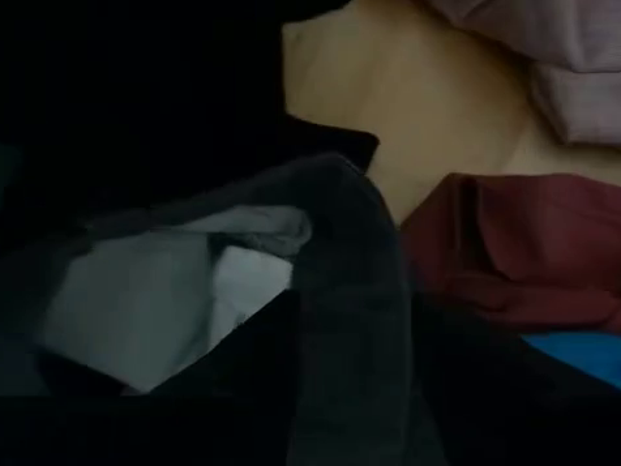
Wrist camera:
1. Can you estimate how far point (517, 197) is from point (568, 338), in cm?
~6.6 cm
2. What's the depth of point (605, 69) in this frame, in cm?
~19.7 cm
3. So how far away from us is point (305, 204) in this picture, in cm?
~16.6 cm
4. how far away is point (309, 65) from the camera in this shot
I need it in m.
~0.257 m
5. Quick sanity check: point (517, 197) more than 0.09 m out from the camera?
Yes
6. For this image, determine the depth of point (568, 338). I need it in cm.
~15.8 cm
